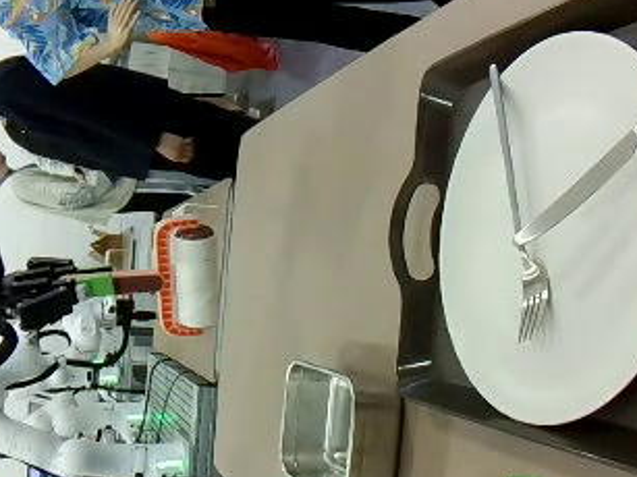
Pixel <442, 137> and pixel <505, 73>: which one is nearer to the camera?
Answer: pixel <505, 73>
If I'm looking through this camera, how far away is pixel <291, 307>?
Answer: roughly 98.9 cm
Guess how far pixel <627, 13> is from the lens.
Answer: roughly 44.2 cm
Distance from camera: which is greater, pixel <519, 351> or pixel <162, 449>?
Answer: pixel <162, 449>
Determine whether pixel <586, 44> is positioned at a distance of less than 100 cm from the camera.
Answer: yep
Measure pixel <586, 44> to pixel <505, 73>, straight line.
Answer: roughly 8.9 cm
